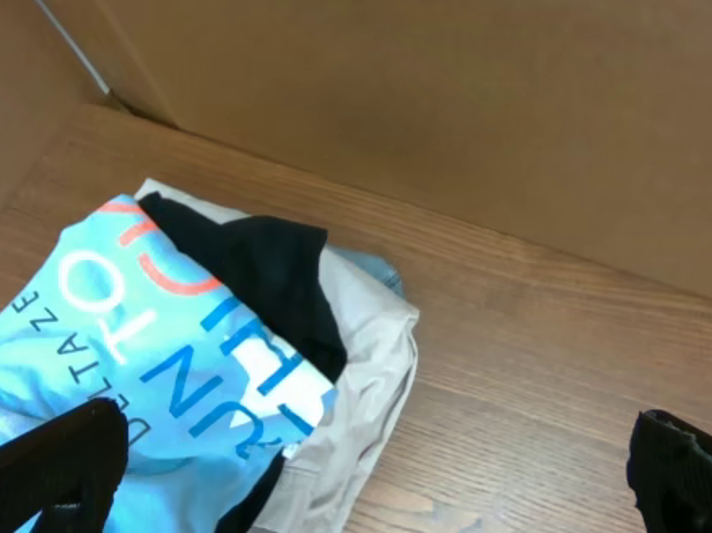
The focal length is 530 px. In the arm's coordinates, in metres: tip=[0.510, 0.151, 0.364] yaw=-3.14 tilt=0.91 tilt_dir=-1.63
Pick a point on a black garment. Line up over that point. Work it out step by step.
Black garment: pixel (259, 251)
Spot straight below the gripper: (343, 482)
Error right in the image ≈ -0.070 m
Error up in the image ≈ 0.153 m
Image right, in the arm's axes = (cos(yaw), sin(yaw)) = (cos(-3.14), sin(-3.14)) = (-1.000, -0.002)
Image up, in the arm's axes = (-sin(yaw), cos(yaw)) = (0.002, -1.000)
Move = error right × image right + error up × image up = -0.070 × (-1.000, -0.002) + 0.153 × (0.002, -1.000) = (0.070, -0.153) m
Target = tip + move = (0.510, 0.151) + (0.070, -0.153) = (0.580, -0.002) m
Distance to move = √(0.070² + (-0.153)²) = 0.168 m
Lined up before the move (within 0.02 m)? 0.168 ≥ 0.02, so no
